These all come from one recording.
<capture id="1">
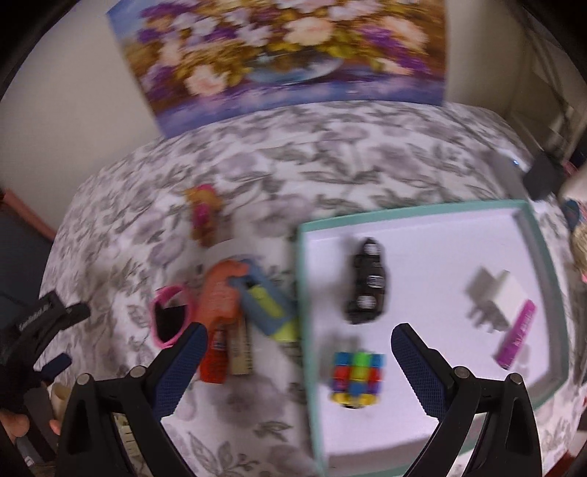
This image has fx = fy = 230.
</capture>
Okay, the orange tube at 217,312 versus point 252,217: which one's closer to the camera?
the orange tube at 217,312
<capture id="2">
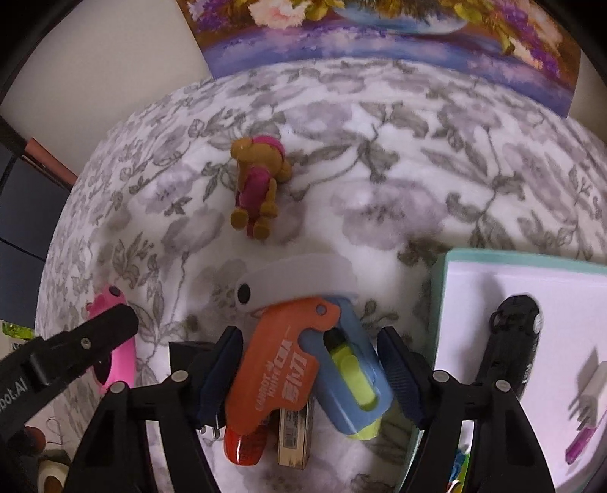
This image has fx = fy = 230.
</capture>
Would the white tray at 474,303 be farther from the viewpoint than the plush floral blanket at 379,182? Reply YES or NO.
NO
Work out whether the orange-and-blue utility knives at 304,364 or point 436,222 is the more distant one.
Point 436,222, it's more distant.
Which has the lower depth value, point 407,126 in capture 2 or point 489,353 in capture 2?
I'd say point 489,353 in capture 2.
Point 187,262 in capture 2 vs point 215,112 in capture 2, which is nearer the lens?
I'd say point 187,262 in capture 2.
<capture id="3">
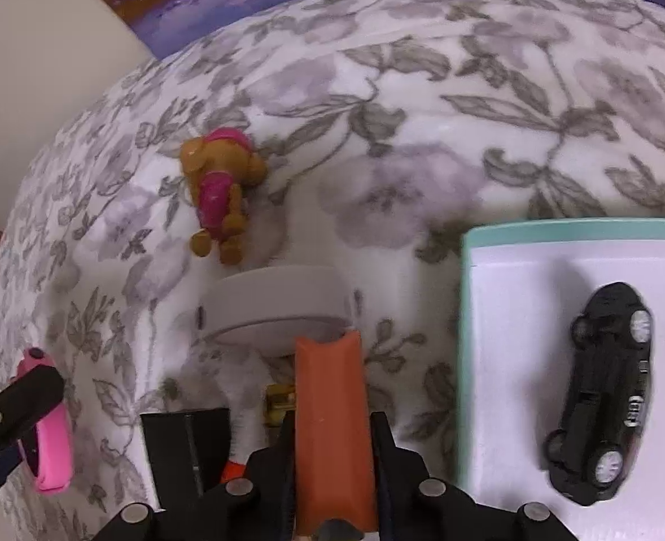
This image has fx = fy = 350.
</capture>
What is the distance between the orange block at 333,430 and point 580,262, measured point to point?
It's about 4.6 inches.
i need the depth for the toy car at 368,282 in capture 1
6.6 inches.
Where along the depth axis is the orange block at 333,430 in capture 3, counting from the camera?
Its depth is about 3.3 inches.
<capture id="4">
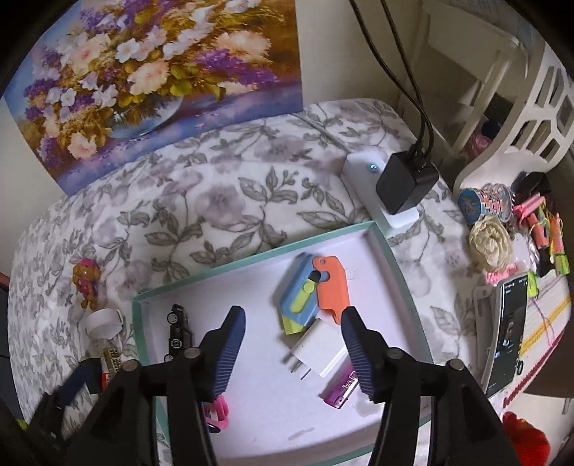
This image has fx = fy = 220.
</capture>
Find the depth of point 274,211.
Looks like 10.6 inches.
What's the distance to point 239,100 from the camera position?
The depth is 11.8 inches.
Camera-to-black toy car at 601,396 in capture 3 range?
Roughly 3.1 inches from the viewpoint.
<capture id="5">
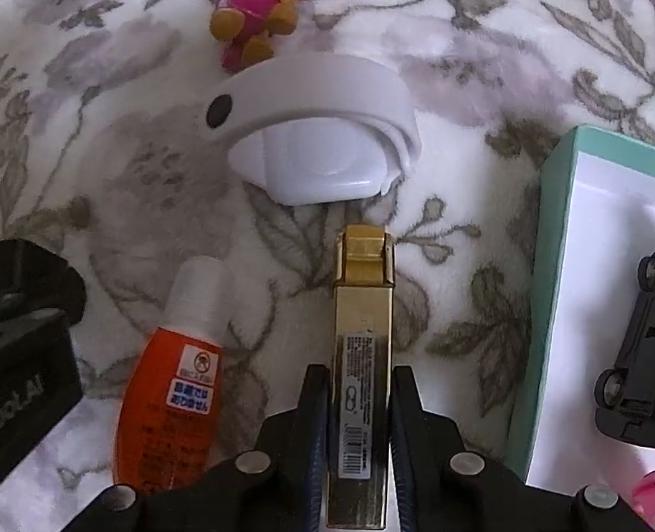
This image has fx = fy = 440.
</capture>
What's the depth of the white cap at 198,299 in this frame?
Close to 4.7 inches.
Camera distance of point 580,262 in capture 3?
Looks like 4.6 inches.
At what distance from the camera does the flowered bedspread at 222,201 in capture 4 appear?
Around 10.9 inches.
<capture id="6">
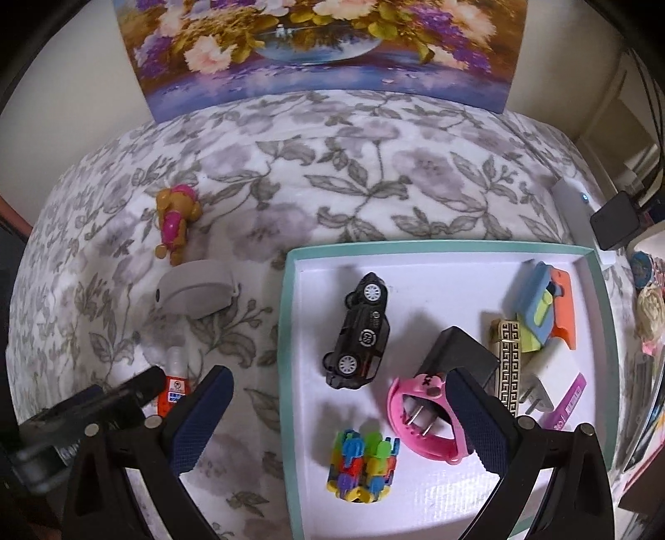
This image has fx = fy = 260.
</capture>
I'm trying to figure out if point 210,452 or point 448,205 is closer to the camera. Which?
Closer: point 210,452
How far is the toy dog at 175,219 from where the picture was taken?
Somewhere near 7.1 inches.
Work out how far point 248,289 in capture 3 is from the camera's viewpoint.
4.6 inches, roughly.
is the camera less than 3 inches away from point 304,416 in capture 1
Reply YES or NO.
NO
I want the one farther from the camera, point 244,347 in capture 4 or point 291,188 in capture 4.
Point 291,188 in capture 4 is farther.
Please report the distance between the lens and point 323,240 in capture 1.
Depth: 8.8 inches.
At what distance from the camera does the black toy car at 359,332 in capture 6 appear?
Roughly 5.7 inches.
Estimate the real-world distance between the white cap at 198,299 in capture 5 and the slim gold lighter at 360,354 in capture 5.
About 1.8 inches.
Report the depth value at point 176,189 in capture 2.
The camera is 8.1 inches from point 176,189 in capture 2.
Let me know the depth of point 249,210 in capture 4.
Around 10.6 inches.
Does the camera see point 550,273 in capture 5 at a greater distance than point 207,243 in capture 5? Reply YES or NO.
NO
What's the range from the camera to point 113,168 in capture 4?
Its depth is about 12.9 inches.
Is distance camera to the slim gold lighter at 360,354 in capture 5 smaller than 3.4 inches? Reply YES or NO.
NO
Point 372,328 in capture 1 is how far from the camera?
Around 7.2 inches.
